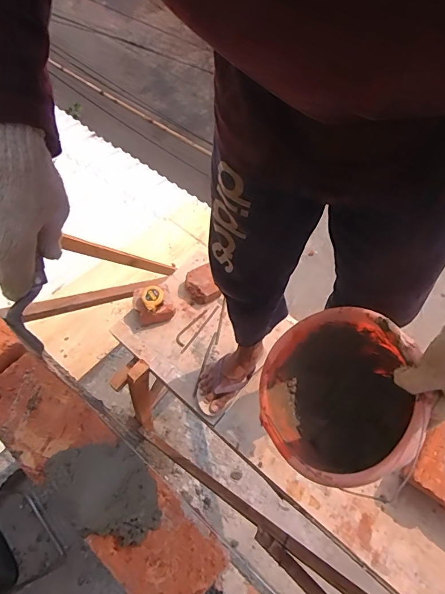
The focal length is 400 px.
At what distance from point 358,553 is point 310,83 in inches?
40.09

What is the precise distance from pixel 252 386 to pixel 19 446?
68.5cm

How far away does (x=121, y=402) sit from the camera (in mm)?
2198

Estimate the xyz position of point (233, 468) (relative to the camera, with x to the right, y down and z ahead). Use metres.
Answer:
(0.054, 0.901, 2.082)

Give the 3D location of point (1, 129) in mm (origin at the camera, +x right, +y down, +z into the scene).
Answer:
(-153, -116, 266)

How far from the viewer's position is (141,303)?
1.132 m

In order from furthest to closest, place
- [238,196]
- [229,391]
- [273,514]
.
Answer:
[273,514], [229,391], [238,196]

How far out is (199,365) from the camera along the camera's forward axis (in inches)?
44.02

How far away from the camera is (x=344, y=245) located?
2.235ft

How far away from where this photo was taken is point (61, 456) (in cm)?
48.9

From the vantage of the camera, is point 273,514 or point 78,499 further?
point 273,514

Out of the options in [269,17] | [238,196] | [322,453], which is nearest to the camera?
[269,17]

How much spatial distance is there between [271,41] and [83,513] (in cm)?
50.3

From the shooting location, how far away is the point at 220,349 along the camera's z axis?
3.764 feet

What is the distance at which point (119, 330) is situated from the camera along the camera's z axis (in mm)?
1156

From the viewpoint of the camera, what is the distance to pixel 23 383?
534mm

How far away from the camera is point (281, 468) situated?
3.287 feet

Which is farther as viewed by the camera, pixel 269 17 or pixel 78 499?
pixel 78 499

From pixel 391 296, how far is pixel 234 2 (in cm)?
51.4

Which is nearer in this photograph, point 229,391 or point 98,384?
point 229,391

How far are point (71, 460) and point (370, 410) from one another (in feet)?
1.468

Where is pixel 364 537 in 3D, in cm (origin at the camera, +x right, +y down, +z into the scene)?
(32.8, 56.0, 94.1)

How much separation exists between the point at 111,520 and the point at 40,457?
0.123 meters
